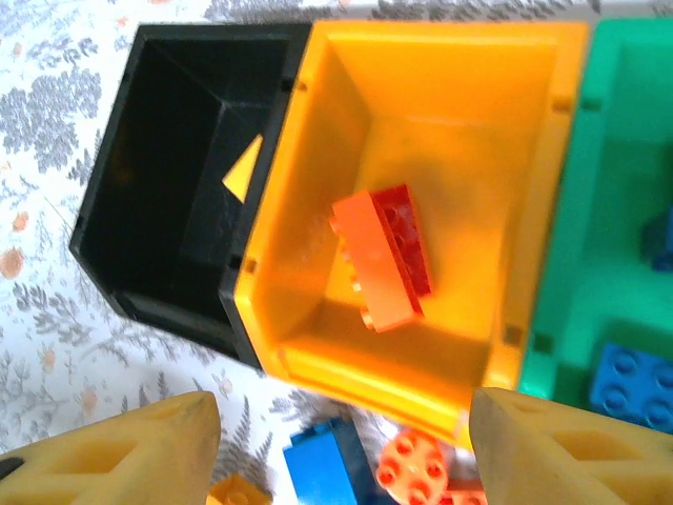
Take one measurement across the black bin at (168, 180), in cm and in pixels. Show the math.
Actual span ≈ 18.3 cm
Edge pixels: (159, 328), (207, 24)
Apparent span = √((207 − 159)² + (328 − 24)²) = 308 px
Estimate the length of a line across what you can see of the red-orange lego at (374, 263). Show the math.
Actual span ≈ 6.5 cm
Edge pixels: (351, 196), (396, 326)
Apparent span = √((396 − 351)² + (326 − 196)²) = 138 px
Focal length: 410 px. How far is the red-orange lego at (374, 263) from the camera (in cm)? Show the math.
Depth = focal length × actual span ÷ apparent span = 410 × 6.5 ÷ 138 = 19.3 cm
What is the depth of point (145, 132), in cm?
25.3
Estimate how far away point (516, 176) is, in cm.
22.4
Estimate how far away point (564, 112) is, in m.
0.156
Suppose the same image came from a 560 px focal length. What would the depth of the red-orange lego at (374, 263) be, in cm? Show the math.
Depth = focal length × actual span ÷ apparent span = 560 × 6.5 ÷ 138 = 26.4 cm
